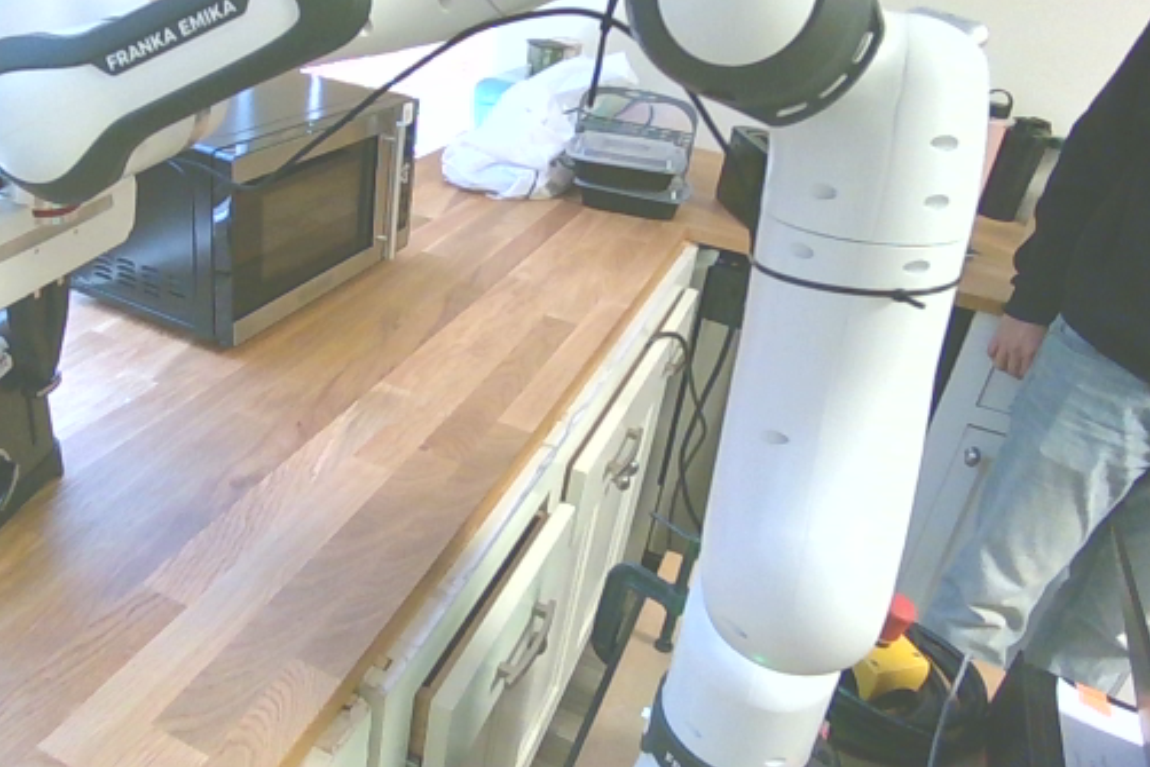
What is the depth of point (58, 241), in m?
0.702
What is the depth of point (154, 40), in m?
0.485
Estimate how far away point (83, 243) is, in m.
0.733
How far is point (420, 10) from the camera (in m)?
0.492
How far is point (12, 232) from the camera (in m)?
0.648
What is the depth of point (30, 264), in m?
0.679
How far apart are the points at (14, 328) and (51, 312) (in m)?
0.030
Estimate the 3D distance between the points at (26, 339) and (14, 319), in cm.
2.0
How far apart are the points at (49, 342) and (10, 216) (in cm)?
14.4
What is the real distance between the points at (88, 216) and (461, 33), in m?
0.374
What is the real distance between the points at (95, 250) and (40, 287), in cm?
5.9
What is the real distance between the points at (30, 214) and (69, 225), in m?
0.052
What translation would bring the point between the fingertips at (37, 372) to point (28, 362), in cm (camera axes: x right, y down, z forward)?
0.0, -0.9, -1.7
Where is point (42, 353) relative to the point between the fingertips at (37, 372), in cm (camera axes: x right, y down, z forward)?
1.4, -1.6, -2.3
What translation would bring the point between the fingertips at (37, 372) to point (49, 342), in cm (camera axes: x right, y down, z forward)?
1.7, -2.6, -1.6
